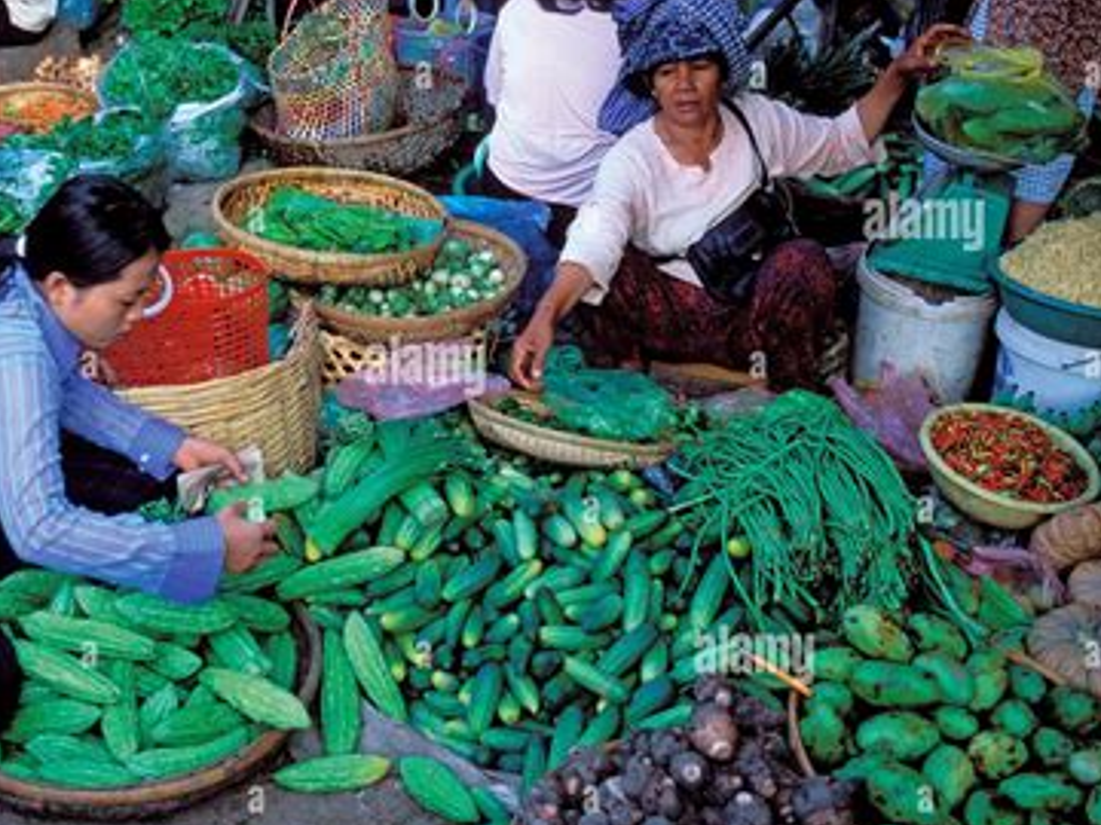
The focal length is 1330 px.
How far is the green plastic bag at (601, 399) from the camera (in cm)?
398.8
